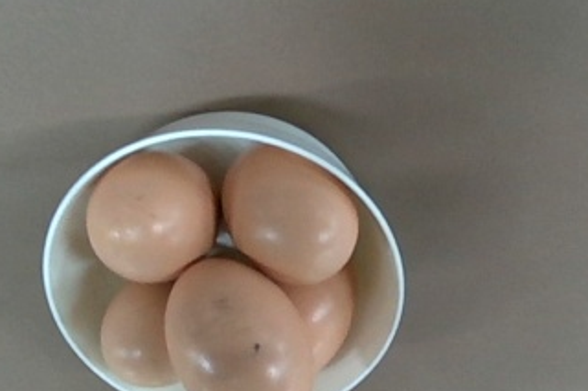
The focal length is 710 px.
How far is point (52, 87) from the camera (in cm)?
24.6
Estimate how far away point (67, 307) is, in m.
0.24
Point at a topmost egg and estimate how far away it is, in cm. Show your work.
Location: (289, 215)
Opposite edges: (232, 168), (346, 261)
Apparent size = √((346 − 232)² + (261 − 168)²) = 147 px
Actual size ≈ 4.7 cm
Distance from the camera = focal length × actual size ÷ apparent size = 710 × 4.7 ÷ 147 = 22.7 cm
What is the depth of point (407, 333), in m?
0.30
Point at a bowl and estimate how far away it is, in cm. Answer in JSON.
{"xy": [375, 263], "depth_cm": 24.6}
